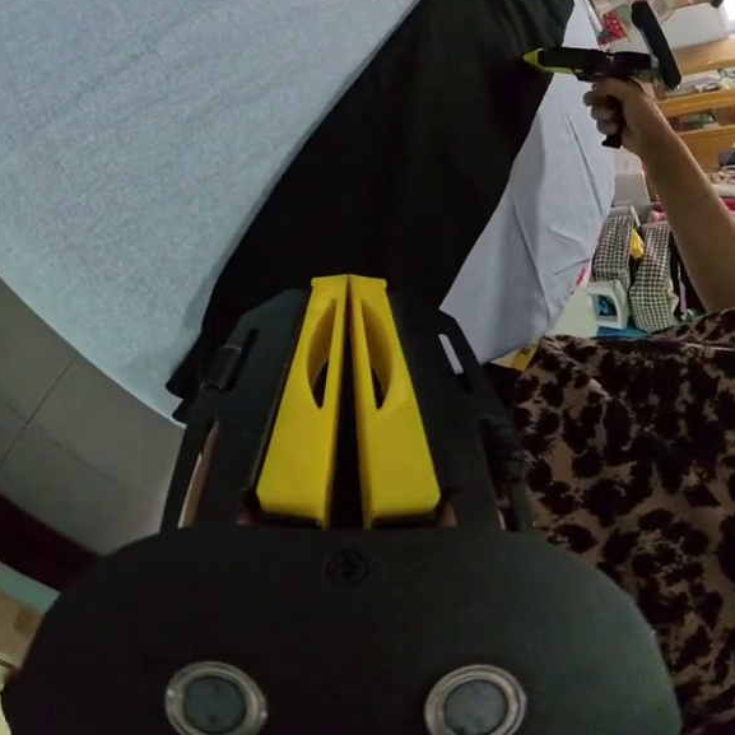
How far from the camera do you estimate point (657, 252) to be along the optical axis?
1.17 meters

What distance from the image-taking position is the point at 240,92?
0.18 metres

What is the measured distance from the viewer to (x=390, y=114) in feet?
0.75

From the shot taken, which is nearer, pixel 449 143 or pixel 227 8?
pixel 227 8

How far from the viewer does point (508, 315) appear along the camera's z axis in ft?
1.25

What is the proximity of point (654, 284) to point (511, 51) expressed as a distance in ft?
4.31

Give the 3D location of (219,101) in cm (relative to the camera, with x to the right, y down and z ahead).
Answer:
(-9.5, -16.7, 17.6)

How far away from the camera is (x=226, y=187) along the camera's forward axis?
0.20 metres

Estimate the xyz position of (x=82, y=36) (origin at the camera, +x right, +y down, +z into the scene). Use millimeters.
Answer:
(-175, -189, 109)

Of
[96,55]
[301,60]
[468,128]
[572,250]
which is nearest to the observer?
[96,55]

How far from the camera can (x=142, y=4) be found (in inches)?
4.76

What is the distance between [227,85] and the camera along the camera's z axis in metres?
0.17

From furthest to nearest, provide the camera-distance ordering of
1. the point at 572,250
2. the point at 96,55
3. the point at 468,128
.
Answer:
the point at 572,250, the point at 468,128, the point at 96,55

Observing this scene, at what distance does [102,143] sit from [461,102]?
0.30 m

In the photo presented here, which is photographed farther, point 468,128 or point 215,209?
point 468,128

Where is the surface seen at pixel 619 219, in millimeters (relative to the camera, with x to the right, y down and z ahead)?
(1143, -591, 1296)

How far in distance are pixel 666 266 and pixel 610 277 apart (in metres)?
0.25

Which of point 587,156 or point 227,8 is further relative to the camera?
point 587,156

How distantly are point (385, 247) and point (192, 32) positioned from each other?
211 mm

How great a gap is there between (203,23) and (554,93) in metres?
0.51

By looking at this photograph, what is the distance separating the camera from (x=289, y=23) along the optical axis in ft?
0.60

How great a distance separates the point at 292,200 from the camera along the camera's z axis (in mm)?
220

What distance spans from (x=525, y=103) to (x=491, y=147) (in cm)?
10.9
